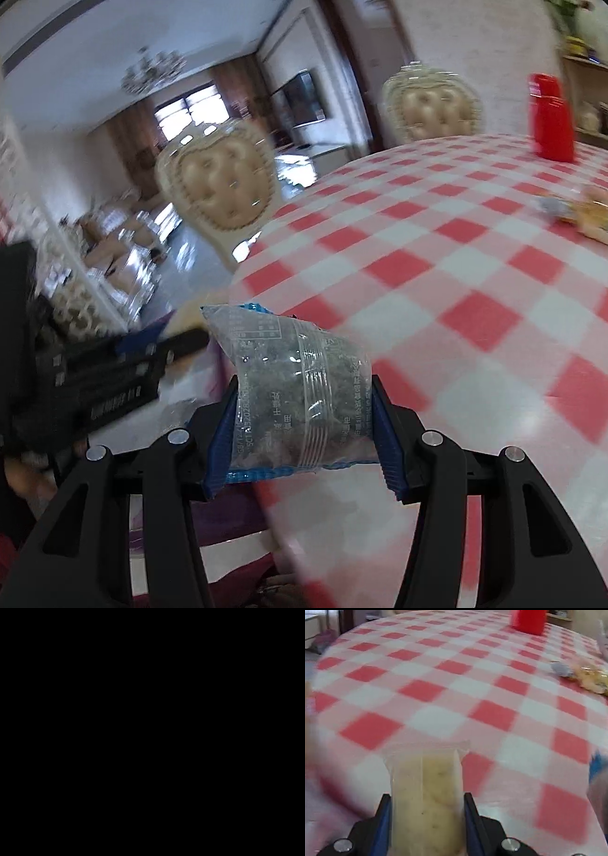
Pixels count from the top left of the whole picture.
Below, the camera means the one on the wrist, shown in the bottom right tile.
**From this vantage point, how far off is the pale yellow cake located at (427, 797)?**
That's 4.5 inches.

**How far away from the viewer does the round table located at (468, 671) sit?**
16.7 inches from the camera.

**Pick the nearer of the point at (467, 782) and the point at (532, 629).**
It's the point at (467, 782).

**Give the range difference of the point at (429, 641) relative to the point at (340, 731).**
It's 12.0 inches farther away.

**Looking at this photo, what's the depth of the point at (437, 657)?**
The camera is 18.3 inches from the point at (437, 657).

**What's the range from the camera to the point at (529, 649)?**
I'd estimate 24.5 inches.

